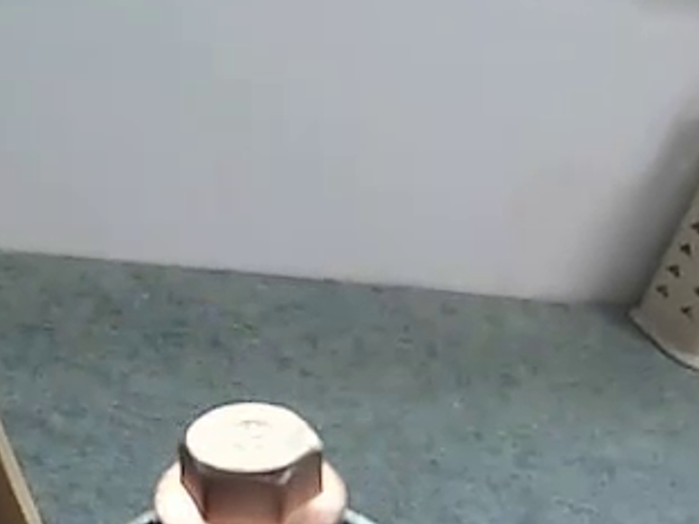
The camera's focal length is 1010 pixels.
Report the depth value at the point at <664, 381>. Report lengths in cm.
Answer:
65.0 centimetres
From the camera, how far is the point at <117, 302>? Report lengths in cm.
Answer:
51.9 centimetres
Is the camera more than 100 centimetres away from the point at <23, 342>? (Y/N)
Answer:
N
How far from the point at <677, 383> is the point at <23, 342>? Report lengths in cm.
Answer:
40.9 centimetres
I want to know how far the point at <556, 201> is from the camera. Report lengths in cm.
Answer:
65.4 centimetres
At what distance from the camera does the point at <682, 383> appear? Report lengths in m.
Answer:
0.655 metres
